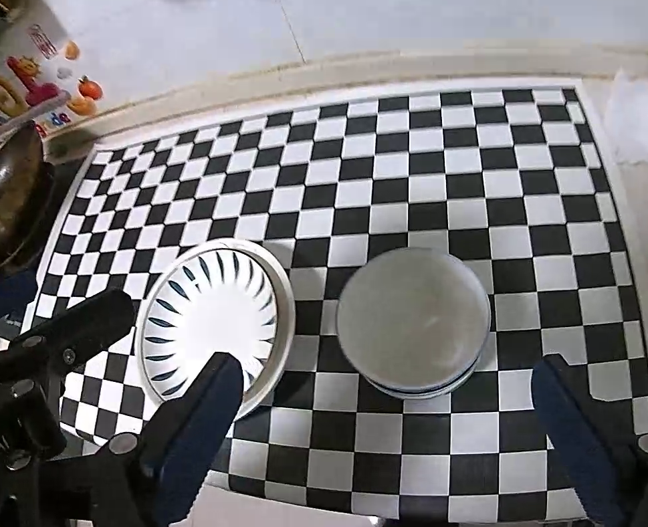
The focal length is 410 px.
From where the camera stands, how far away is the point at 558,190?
39.2 cm

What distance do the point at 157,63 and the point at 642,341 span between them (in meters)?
0.777

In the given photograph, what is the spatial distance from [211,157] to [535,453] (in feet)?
1.851

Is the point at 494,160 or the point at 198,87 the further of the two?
the point at 198,87

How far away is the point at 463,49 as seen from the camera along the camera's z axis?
49.5 centimetres

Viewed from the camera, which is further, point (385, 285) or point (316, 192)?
point (316, 192)

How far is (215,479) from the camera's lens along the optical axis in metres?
0.369

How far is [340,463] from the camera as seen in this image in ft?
1.119

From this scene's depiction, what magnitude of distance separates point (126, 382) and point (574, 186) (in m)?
0.579

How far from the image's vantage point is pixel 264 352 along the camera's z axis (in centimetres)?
38.0

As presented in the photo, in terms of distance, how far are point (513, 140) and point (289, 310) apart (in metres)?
0.330

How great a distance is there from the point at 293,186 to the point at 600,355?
1.309 ft

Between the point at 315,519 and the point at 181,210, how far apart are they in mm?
936

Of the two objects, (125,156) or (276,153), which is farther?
(125,156)

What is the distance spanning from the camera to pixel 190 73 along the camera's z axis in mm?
616

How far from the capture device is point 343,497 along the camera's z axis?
32.6 centimetres

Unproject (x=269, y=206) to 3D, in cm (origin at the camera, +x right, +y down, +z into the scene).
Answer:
(-6.9, -7.1, 51.0)

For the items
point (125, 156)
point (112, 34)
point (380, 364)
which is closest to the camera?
point (380, 364)

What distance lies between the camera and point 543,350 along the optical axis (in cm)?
32.8

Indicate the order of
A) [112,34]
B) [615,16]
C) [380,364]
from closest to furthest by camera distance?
[380,364], [615,16], [112,34]

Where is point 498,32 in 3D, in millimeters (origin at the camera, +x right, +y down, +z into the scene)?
(227, -316, 458)

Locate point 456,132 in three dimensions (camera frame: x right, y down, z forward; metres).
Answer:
(0.162, -0.164, 0.475)

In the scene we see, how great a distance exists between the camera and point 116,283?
0.541 metres
